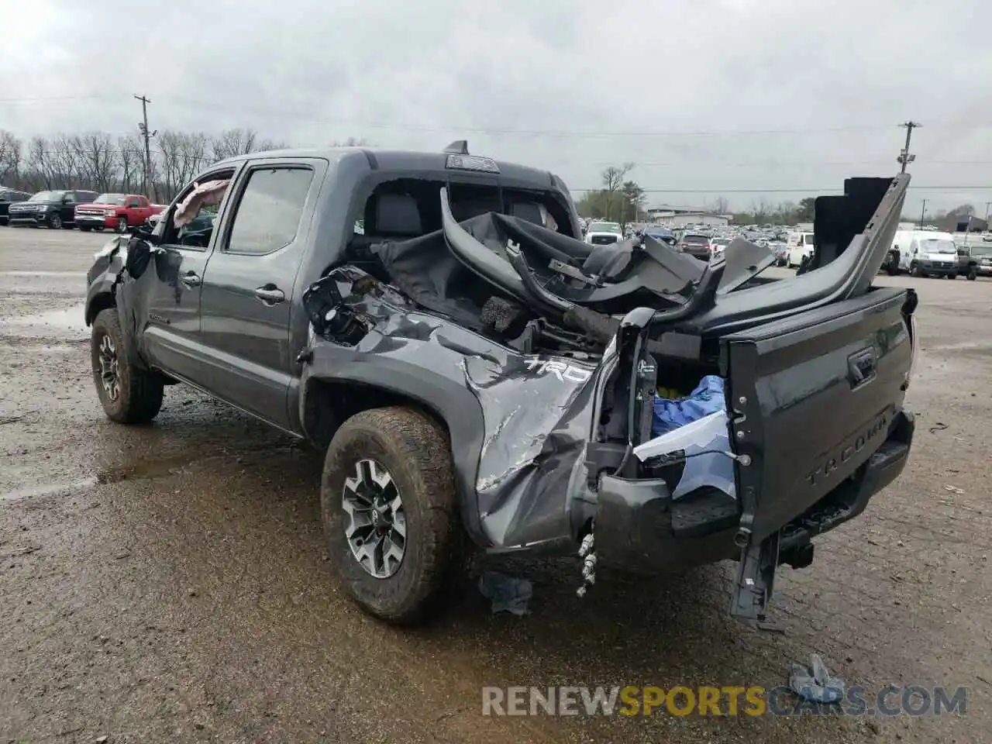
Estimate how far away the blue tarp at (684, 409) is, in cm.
261.3
